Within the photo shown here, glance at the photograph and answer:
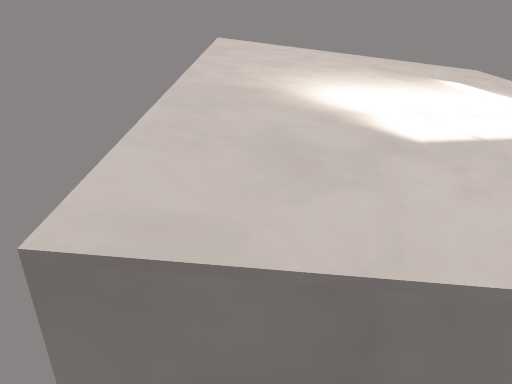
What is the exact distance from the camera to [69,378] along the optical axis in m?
0.775

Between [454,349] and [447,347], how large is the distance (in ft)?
0.062

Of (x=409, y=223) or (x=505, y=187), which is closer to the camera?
(x=409, y=223)

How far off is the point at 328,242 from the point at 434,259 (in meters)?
0.223

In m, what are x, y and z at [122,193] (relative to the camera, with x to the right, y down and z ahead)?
(-0.311, 0.003, 0.783)

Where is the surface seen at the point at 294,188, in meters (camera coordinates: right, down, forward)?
(0.104, -0.009, 0.905)

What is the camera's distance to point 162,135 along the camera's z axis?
3.685 ft

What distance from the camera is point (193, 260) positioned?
0.614m

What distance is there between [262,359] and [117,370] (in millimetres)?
330

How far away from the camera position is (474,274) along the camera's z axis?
675 millimetres

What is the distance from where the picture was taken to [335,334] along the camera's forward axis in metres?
0.709

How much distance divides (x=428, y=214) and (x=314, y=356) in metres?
0.457

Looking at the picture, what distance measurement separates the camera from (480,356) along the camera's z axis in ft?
2.464

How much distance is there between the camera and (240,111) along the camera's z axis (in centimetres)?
147.2

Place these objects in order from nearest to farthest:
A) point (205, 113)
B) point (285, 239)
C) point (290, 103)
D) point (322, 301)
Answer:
point (322, 301)
point (285, 239)
point (205, 113)
point (290, 103)

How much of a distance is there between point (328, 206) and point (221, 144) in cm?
44.7

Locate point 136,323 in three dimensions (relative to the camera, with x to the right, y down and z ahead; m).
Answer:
(-0.244, 0.268, 0.685)

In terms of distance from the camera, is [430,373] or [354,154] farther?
[354,154]

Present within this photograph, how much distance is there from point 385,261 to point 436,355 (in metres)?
0.273

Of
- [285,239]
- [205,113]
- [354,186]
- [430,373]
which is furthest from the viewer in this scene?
[205,113]

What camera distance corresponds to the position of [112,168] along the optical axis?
2.895 feet

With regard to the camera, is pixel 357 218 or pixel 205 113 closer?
pixel 357 218

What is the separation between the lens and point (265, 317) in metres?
0.681
